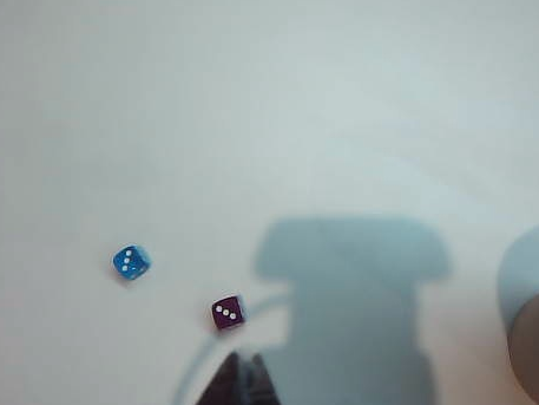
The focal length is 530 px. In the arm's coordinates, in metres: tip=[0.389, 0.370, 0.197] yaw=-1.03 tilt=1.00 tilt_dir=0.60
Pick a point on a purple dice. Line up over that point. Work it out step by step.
Purple dice: at (229, 309)
Where the gripper would land: (304, 384)
Error right in the image ~ -0.032 m
Error up in the image ~ 0.028 m
Image right, in the arm's axes = (cos(yaw), sin(yaw)) = (cos(-1.03), sin(-1.03)) = (0.515, -0.857)
Image up, in the arm's axes = (-sin(yaw), cos(yaw)) = (0.857, 0.515)
Move = error right * image right + error up * image up = -0.032 * (0.515, -0.857) + 0.028 * (0.857, 0.515) = (0.008, 0.042) m
Target = tip + move = (0.389, 0.370) + (0.008, 0.042) = (0.397, 0.412) m
Distance to move = sqrt(0.008**2 + 0.042**2) = 0.043 m
Already lined up (within 0.02 m)? 0.043 >= 0.02, so no
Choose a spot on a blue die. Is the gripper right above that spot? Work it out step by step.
Blue die: at (131, 260)
Where the gripper would land: (304, 384)
Error right in the image ~ -0.080 m
Error up in the image ~ 0.050 m
Image right, in the arm's axes = (cos(yaw), sin(yaw)) = (cos(-1.03), sin(-1.03)) = (0.515, -0.857)
Image up, in the arm's axes = (-sin(yaw), cos(yaw)) = (0.857, 0.515)
Move = error right * image right + error up * image up = -0.080 * (0.515, -0.857) + 0.050 * (0.857, 0.515) = (0.002, 0.094) m
Target = tip + move = (0.389, 0.370) + (0.002, 0.094) = (0.391, 0.464) m
Distance to move = sqrt(0.002**2 + 0.094**2) = 0.094 m
Lined up (within 0.02 m)? 0.094 >= 0.02, so no
